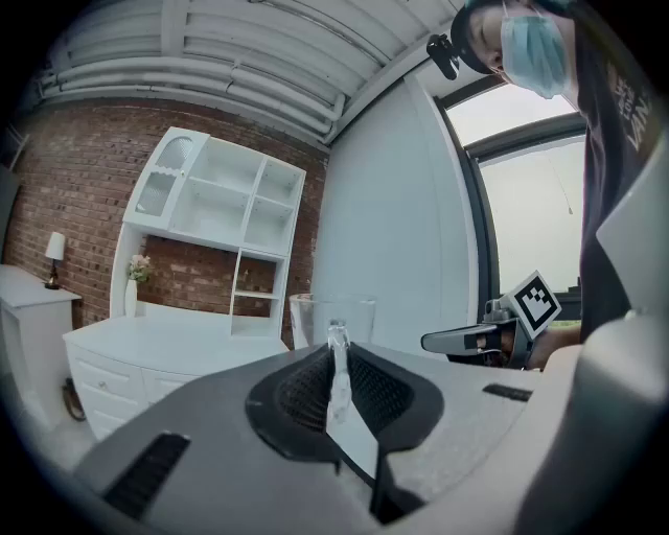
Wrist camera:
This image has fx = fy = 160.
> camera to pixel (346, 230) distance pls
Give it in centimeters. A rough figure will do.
106 centimeters
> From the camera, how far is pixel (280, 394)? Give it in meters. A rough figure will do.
0.05 meters
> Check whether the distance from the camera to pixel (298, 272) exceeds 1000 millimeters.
Yes
